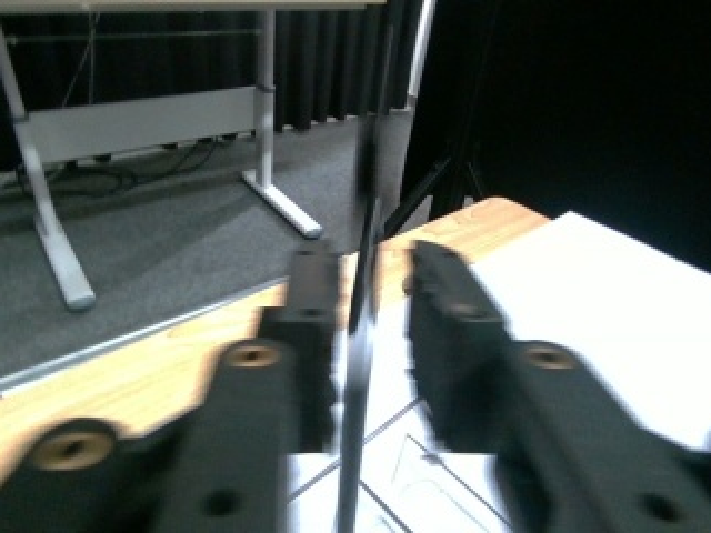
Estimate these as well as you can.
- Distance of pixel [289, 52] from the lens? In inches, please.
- 85 in
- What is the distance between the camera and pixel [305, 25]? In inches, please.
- 83 in
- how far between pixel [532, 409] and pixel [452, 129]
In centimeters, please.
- 146 cm
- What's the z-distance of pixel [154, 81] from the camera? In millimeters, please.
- 1730 mm
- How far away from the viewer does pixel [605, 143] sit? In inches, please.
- 40 in
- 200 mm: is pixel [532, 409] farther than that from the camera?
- No
